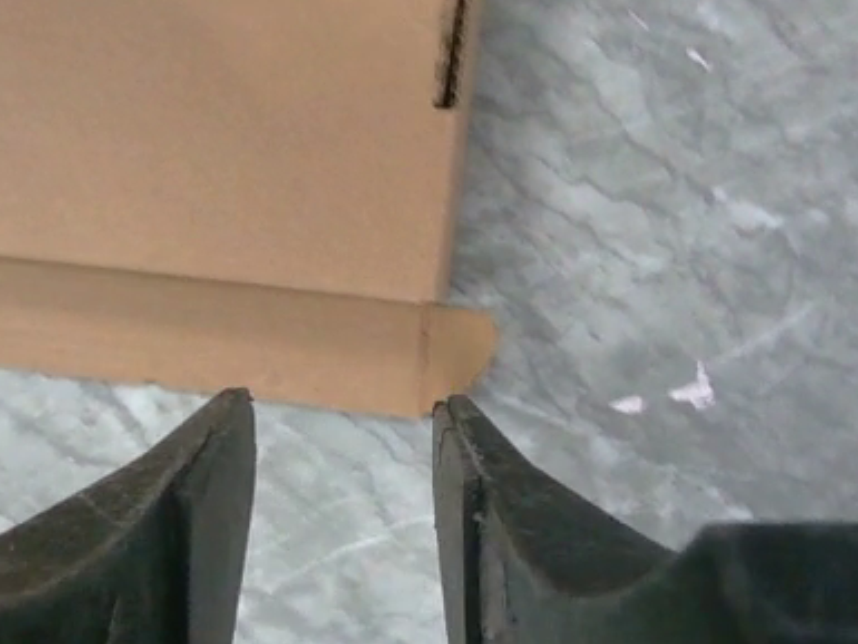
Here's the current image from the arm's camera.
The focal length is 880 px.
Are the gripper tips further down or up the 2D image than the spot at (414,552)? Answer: up
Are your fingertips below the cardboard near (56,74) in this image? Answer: yes
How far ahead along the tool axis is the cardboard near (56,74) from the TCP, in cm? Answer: 7.7
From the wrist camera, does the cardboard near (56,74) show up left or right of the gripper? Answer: left
